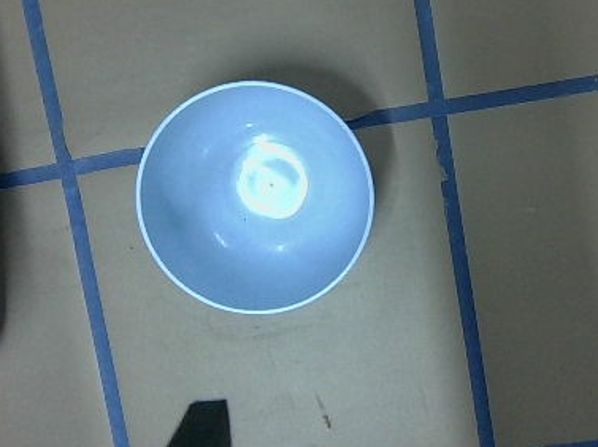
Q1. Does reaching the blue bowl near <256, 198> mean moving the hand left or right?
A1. left

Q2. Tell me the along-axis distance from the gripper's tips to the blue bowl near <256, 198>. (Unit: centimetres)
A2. 32 cm

